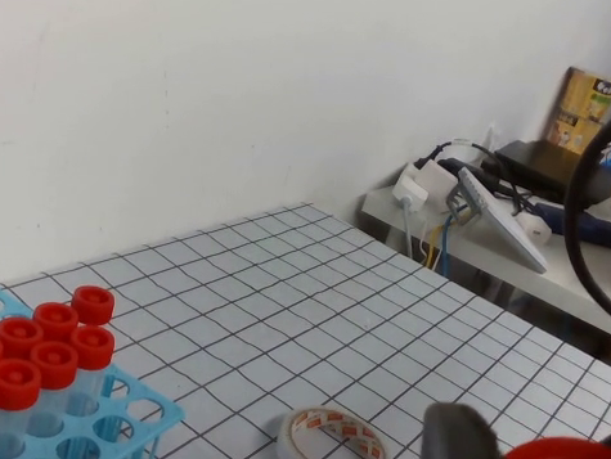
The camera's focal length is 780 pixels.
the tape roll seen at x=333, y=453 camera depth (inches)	23.1
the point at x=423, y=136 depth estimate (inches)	50.6
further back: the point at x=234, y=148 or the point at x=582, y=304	point at x=582, y=304
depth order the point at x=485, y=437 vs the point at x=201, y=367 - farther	point at x=201, y=367
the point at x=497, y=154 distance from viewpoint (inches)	60.0
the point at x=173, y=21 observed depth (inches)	27.7
